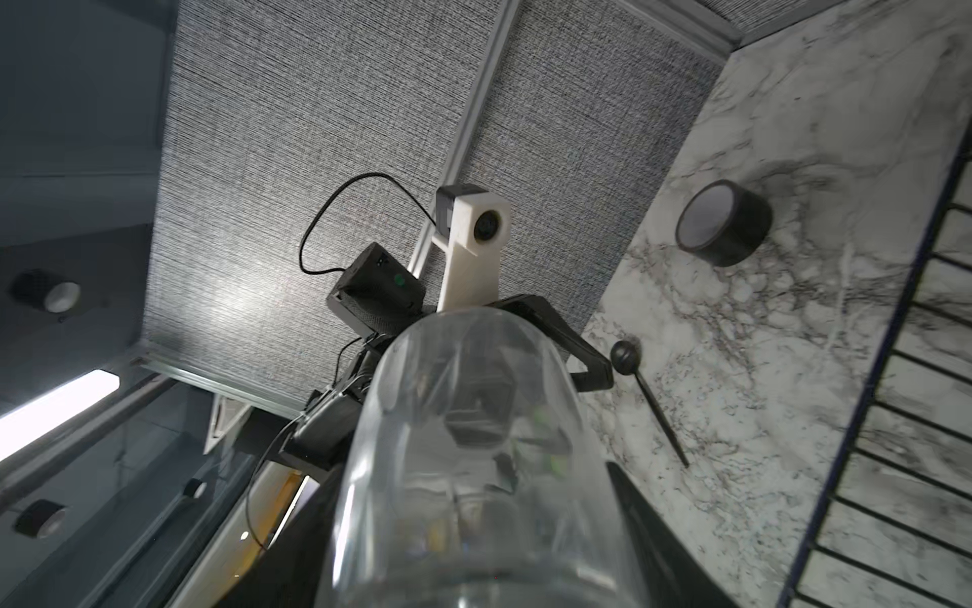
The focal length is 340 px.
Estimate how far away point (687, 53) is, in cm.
65.0
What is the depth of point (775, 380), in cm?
33.3
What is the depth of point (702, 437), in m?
0.385
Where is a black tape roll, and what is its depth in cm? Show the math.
Pixel: (727, 218)
Endpoints: (688, 204), (759, 244)
Span in pixels = sqrt((759 - 688)**2 + (244 - 204)**2) = 81 px
Actual span ~ 10.0 cm
Depth = focal length * actual span / span in pixels = 340 * 10.0 / 81 = 42.0 cm
